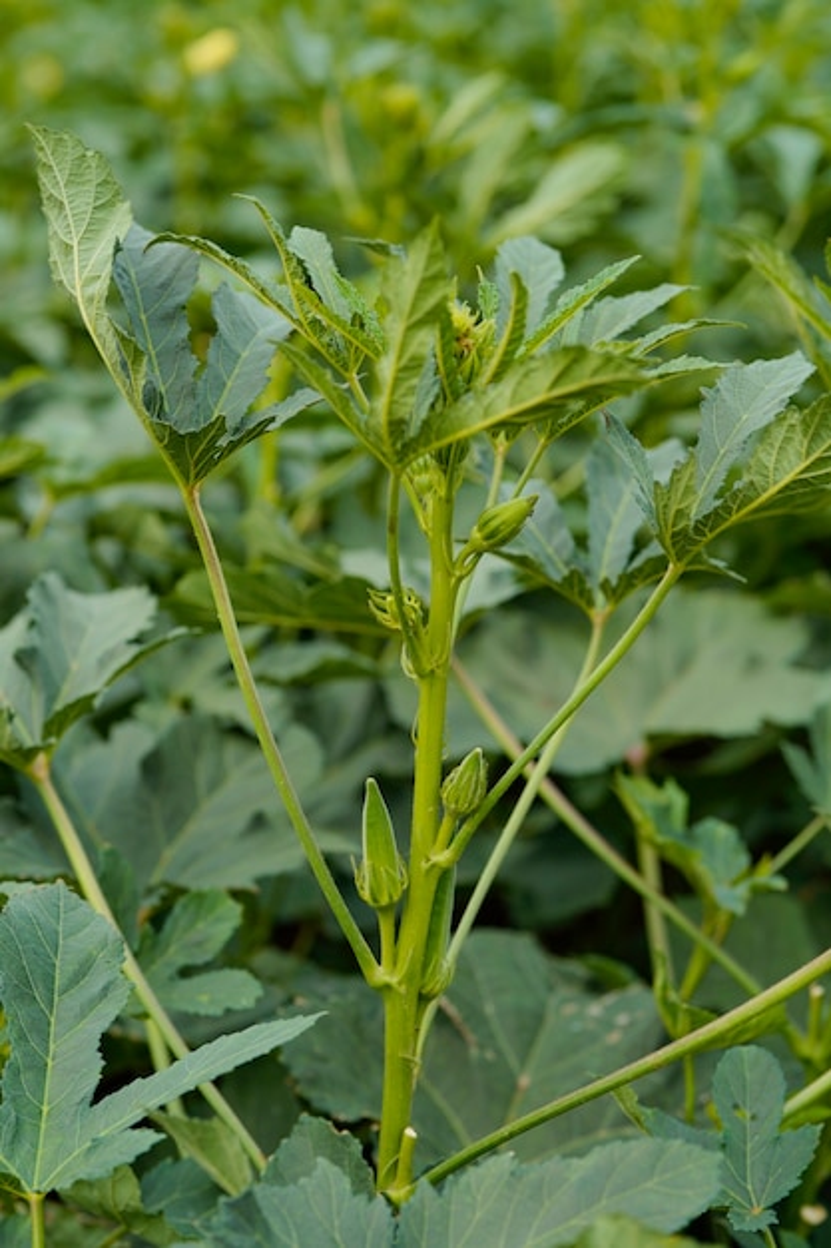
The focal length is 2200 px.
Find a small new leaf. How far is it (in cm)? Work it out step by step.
Pixel: (758, 1139)
Opposite edges: (750, 1045), (764, 1229)
Apparent size = √((764 - 750)² + (1229 - 1045)²) = 185 px
True size ≈ 6.9 cm
Distance from the camera = focal length · true size / apparent size = 2200 · 6.9 / 185 = 82.1 cm
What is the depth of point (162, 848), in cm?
110.2
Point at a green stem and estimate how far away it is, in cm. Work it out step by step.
Pixel: (421, 860)
Opposite edges: (391, 1195), (445, 495)
Apparent size = √((445 - 391)² + (1195 - 495)²) = 702 px
True size ≈ 26.2 cm
Distance from the camera = focal length · true size / apparent size = 2200 · 26.2 / 702 = 82.1 cm
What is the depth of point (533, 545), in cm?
96.2
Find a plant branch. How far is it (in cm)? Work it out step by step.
Pixel: (270, 738)
Opposite edges: (182, 491), (369, 981)
Apparent size = √((369 - 182)² + (981 - 491)²) = 524 px
True size ≈ 19.6 cm
Distance from the camera = focal length · true size / apparent size = 2200 · 19.6 / 524 = 82.3 cm
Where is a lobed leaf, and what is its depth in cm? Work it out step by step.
Pixel: (82, 228)
Opposite edges: (60, 132), (116, 377)
Apparent size = √((116 - 60)² + (377 - 132)²) = 251 px
True size ≈ 9.3 cm
Distance from the camera = focal length · true size / apparent size = 2200 · 9.3 / 251 = 81.5 cm
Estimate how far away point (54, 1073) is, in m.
0.794
